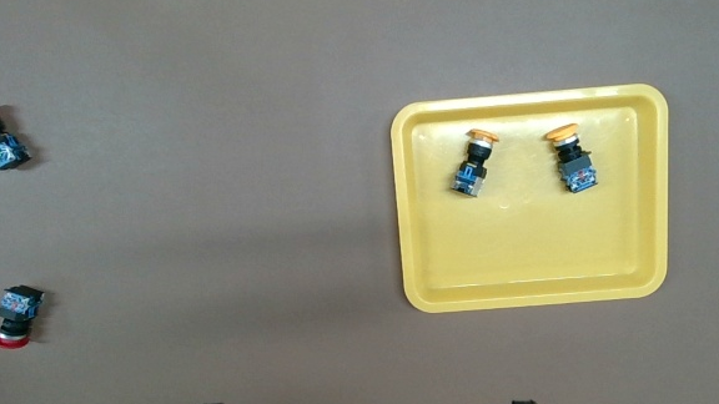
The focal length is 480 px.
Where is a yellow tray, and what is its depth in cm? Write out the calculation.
Position in the image: (529, 242)
Opposite edges: (398, 210), (667, 188)
Apparent size = sqrt((667 - 398)^2 + (210 - 188)^2) = 270 px
True size: about 33.1 cm
Depth = focal length * true size / apparent size = 480 * 33.1 / 270 = 58.8 cm
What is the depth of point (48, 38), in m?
0.597
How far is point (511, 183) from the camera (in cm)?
61.4
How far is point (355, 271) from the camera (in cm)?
63.8
